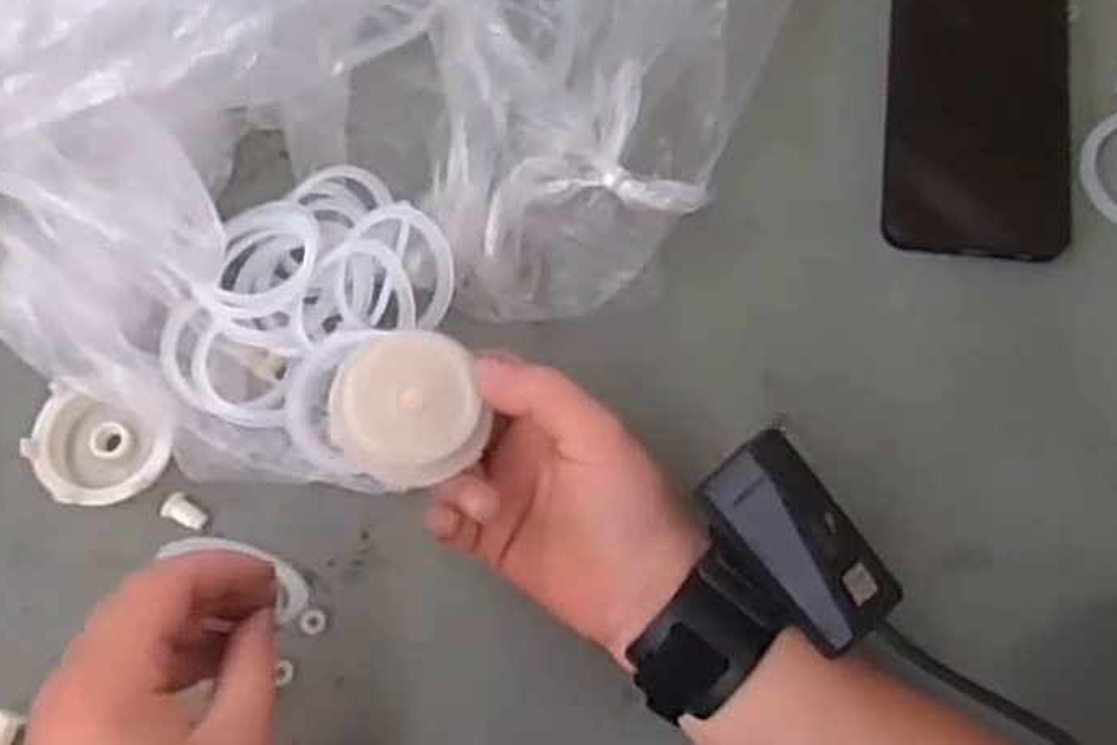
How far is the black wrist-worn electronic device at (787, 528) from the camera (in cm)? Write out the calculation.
Endpoints: (725, 459), (863, 641)
Actual span ≈ 7.2 cm
Apparent span = √((863 - 725)² + (641 - 459)²) = 228 px
Focal length ≈ 1060 px
Distance from the camera = focal length × actual span / apparent span = 1060 × 7.2 / 228 = 33.5 cm
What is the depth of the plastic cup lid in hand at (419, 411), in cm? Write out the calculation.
Endpoints: (326, 410), (492, 410)
Actual span ≈ 5.6 cm
Apparent span = 492 - 326 = 166 px
Distance from the camera = focal length × actual span / apparent span = 1060 × 5.6 / 166 = 35.8 cm
